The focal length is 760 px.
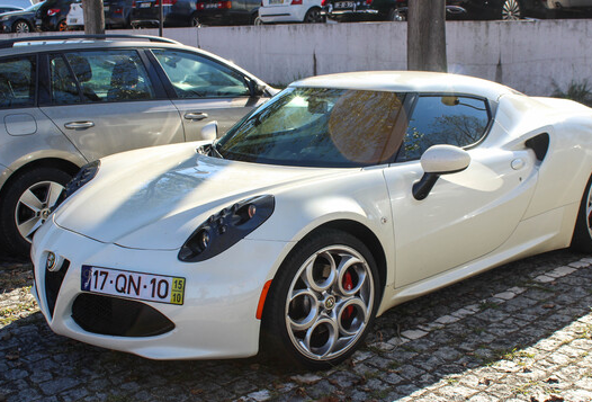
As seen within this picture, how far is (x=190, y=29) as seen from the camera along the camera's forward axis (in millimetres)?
18093

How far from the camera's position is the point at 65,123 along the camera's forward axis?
5881mm

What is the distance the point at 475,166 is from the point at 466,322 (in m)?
0.92

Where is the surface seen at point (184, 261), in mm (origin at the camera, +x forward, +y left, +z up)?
(3450, 502, -273)

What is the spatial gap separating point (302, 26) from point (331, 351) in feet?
38.4

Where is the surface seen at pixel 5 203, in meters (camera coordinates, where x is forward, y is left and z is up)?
(5.63, 2.12, -0.02)

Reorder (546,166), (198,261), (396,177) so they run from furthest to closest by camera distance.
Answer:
(546,166), (396,177), (198,261)

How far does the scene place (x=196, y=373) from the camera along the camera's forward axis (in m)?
3.83

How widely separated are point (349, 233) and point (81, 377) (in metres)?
1.51

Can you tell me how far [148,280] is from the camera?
3.46 metres

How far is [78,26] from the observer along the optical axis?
76.4 feet

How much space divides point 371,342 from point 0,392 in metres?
1.88

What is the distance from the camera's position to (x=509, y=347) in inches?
159

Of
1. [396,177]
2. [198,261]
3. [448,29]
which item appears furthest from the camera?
[448,29]

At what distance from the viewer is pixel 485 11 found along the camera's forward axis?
1400 centimetres

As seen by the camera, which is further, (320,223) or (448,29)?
(448,29)

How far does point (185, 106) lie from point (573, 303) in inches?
139

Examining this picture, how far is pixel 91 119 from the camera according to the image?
6.02 metres

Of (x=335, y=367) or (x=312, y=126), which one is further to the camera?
(x=312, y=126)

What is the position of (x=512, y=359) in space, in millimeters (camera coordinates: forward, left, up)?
(3899, -1112, -814)

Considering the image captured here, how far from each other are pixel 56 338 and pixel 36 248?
0.58 metres

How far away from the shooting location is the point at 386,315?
454 cm

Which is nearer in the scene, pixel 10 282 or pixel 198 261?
pixel 198 261
